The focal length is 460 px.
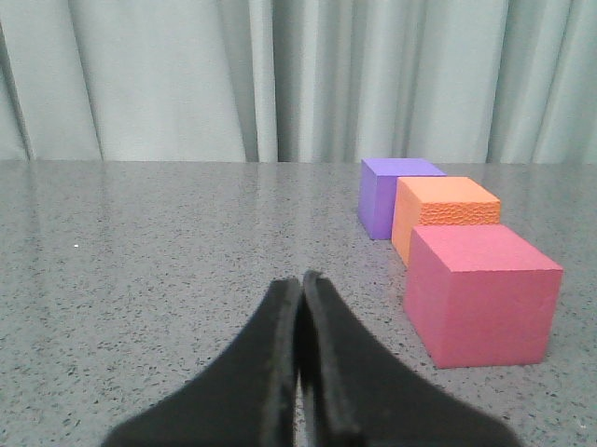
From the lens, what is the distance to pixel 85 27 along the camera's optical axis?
585 mm

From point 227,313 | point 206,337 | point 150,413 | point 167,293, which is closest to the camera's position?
point 150,413

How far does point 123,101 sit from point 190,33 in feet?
0.42

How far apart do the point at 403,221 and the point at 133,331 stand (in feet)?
0.70

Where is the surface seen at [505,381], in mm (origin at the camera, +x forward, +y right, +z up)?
(238, 106, -92)

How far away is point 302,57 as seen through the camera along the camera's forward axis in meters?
0.63

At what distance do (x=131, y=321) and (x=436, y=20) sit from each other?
1.817 ft

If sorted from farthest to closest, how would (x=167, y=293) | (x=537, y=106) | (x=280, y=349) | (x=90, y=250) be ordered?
(x=537, y=106) → (x=90, y=250) → (x=167, y=293) → (x=280, y=349)

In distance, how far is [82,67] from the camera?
59.9 centimetres

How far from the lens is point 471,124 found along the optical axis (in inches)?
25.86

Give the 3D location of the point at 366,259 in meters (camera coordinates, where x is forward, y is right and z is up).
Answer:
(0.369, 0.054, -0.046)

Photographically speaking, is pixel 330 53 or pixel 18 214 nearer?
pixel 18 214

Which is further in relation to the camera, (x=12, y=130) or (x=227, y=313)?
(x=12, y=130)

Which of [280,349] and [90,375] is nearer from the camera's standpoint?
[280,349]

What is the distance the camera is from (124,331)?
272mm

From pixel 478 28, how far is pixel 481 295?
494mm

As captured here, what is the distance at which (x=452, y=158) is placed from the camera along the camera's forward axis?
26.67 inches

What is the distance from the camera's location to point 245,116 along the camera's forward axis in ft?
2.14

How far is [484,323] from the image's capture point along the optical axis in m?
0.24

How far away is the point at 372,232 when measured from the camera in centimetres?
40.5

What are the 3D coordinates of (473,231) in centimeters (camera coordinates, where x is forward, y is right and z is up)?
(27.8, 10.5, -1.7)

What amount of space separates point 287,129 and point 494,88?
0.30 meters

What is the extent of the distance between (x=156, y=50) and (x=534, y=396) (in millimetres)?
559
